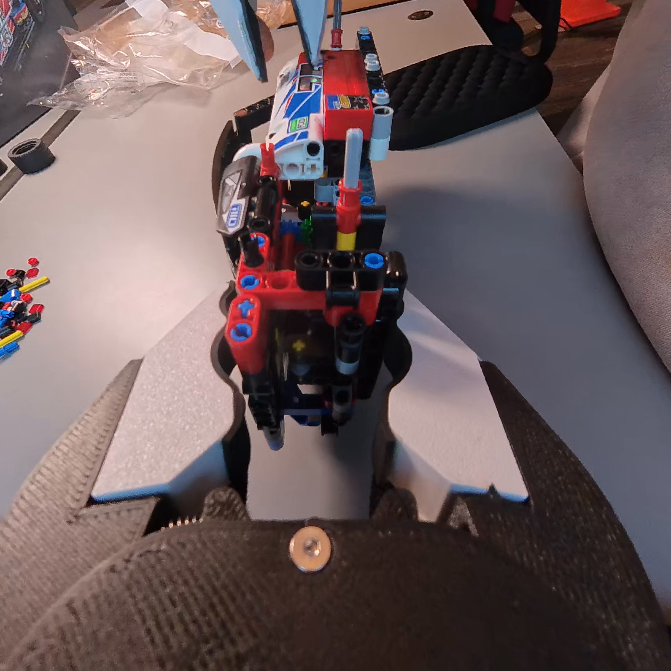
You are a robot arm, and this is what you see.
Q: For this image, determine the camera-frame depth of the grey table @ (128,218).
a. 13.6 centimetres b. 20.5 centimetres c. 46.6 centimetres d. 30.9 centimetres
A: d
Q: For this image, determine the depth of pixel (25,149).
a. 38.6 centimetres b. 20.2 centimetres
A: a
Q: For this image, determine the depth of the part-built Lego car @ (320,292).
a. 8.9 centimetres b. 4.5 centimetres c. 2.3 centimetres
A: a
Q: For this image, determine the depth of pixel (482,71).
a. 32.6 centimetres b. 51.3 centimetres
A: a
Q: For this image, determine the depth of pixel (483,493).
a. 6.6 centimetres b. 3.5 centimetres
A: a
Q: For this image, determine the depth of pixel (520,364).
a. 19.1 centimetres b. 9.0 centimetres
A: a
